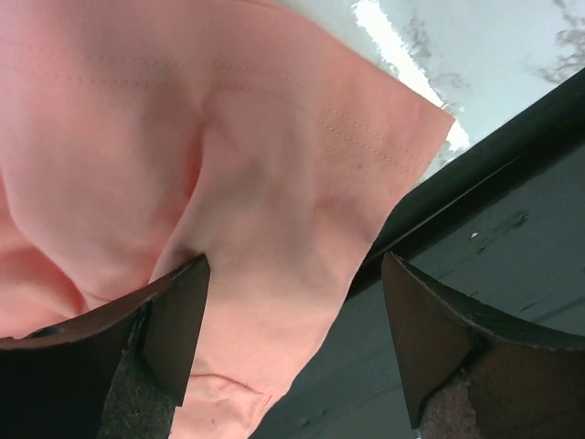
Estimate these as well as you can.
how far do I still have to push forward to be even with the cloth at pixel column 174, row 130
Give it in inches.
1.3 in
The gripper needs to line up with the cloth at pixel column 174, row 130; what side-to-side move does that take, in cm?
4.5 cm left
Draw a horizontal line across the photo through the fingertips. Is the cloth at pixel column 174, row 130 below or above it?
above
